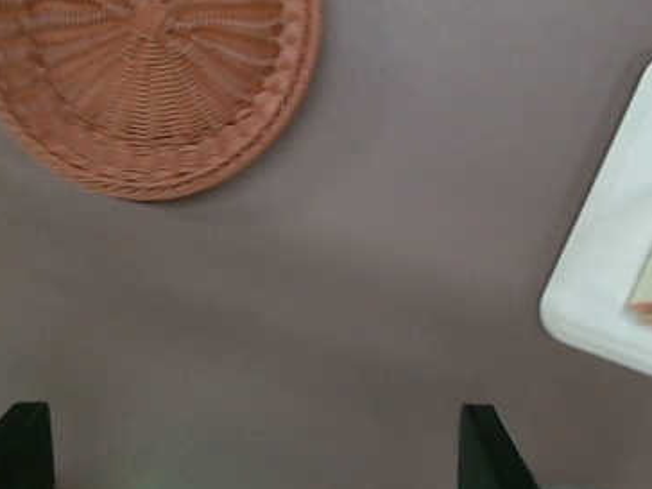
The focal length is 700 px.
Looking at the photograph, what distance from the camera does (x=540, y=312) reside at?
616 millimetres

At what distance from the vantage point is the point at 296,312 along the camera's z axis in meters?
0.636

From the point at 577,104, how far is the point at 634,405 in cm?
27.1

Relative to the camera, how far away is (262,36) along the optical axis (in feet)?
1.850

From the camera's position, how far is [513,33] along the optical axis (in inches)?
22.08

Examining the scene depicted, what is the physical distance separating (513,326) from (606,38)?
10.07 inches

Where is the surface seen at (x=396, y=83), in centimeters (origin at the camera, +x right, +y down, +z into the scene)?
(6.0, -13.6, 57.8)

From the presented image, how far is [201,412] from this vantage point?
2.195 ft

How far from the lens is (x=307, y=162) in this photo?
0.601 metres

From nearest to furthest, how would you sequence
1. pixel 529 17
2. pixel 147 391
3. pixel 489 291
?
1. pixel 529 17
2. pixel 489 291
3. pixel 147 391

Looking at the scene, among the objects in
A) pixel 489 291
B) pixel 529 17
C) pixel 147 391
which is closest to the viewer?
pixel 529 17

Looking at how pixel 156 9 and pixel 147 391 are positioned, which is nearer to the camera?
pixel 156 9

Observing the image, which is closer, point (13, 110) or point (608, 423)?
point (13, 110)

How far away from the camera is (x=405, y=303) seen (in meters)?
0.625

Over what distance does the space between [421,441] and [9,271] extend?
417mm

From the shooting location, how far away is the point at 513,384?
633mm

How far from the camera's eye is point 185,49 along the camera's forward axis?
1.884 ft

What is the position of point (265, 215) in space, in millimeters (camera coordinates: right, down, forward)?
(-53, -26, 616)

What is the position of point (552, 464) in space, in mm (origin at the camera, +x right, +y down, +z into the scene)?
(205, 199, 648)

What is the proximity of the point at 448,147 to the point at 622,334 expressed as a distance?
0.727ft

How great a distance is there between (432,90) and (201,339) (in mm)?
308

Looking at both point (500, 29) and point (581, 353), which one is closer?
point (500, 29)

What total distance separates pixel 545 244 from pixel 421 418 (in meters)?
0.194
